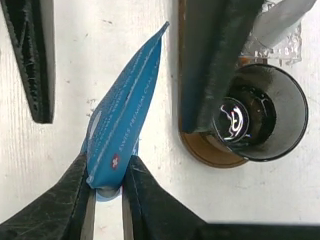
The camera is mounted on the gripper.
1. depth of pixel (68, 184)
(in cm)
10.8 cm
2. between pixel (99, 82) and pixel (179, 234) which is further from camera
pixel (99, 82)
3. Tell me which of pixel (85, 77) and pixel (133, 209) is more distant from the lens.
pixel (85, 77)
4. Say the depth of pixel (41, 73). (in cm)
9.2 cm
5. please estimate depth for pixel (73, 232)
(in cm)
7.8 cm
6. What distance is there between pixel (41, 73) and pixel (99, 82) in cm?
37.2 cm
